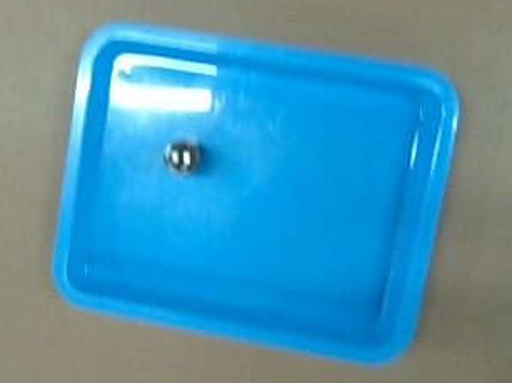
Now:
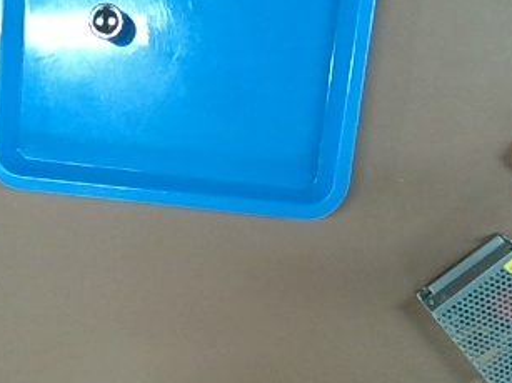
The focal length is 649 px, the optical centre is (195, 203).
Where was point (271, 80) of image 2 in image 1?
[339, 220]
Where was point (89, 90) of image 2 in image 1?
[158, 216]
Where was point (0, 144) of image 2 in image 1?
[69, 261]
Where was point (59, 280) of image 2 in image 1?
out of view
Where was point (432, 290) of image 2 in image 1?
out of view
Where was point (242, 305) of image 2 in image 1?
out of view
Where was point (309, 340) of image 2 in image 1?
out of view
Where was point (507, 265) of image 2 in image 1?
out of view
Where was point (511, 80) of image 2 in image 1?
out of view
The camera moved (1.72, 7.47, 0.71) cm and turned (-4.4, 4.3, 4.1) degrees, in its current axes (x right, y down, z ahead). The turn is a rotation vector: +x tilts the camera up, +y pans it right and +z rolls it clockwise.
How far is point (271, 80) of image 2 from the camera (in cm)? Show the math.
In image 1: (339, 220)
Lens distortion: small
With the camera's turn undone = (339, 220) rotated by (4.4, -4.3, -4.1) degrees = (288, 162)
Parallax in y = 162 − 80 = 82 px
Pixels from centre = 162 − 203 = -41 px
Depth = (focal length × move down − pixels from centre × move ahead) / parallax = (649 × 7.47 − (-41) × 0.71) / 82 = (4848.03 − (-29.11)) / 82 = 4877.14 / 82 = 59.5 cm
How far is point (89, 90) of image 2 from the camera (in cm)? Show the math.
In image 1: (158, 216)
Lens distortion: small
With the camera's turn undone = (158, 216) rotated by (4.4, -4.3, -4.1) degrees = (108, 170)
Parallax in y = 170 − 90 = 80 px
Pixels from centre = 170 − 203 = -33 px
Depth = (focal length × move down − pixels from centre × move ahead) / parallax = (649 × 7.47 − (-33) × 0.71) / 80 = (4848.03 − (-23.43)) / 80 = 4871.46 / 80 = 60.9 cm
